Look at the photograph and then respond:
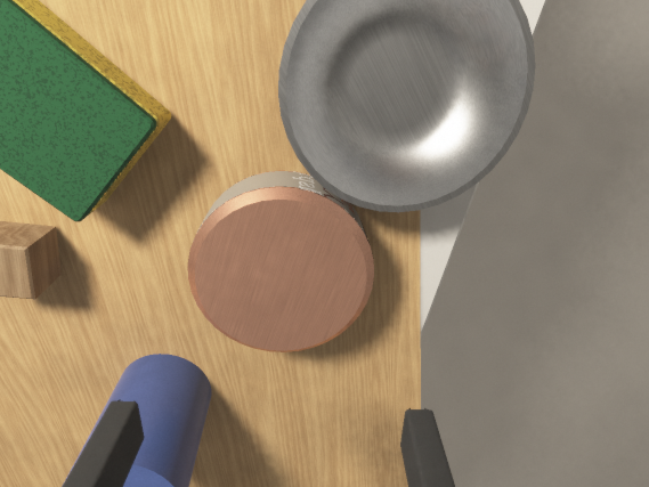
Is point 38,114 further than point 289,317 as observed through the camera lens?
No

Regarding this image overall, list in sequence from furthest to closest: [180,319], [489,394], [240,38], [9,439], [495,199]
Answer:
[489,394], [495,199], [9,439], [180,319], [240,38]

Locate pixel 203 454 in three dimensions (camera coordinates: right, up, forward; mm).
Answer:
(-79, -137, 288)

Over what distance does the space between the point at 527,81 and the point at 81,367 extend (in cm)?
27.1

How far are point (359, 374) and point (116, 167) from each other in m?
0.176

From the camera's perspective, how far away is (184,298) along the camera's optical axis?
0.788ft

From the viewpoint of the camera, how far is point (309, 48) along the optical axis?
17.8 cm

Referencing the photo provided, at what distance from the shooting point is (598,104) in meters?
1.110

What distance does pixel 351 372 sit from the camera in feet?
0.875

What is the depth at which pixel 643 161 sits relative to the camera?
46.34 inches

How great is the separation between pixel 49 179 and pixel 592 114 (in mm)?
1256

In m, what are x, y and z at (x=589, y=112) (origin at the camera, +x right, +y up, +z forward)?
(0.656, 0.326, 1.117)

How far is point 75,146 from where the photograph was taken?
0.176 m

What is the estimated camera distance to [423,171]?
0.204 meters

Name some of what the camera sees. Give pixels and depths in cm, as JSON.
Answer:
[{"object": "can", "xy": [281, 262], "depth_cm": 19.6}, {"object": "cylinder", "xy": [167, 429], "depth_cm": 21.2}, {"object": "sponge", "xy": [41, 95], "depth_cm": 16.7}, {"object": "block", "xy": [14, 259], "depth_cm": 19.7}, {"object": "bowl", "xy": [406, 82], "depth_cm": 19.7}]

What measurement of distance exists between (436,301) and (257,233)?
1.200 metres

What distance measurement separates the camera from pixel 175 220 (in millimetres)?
222

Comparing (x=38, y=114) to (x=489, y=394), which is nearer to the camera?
(x=38, y=114)
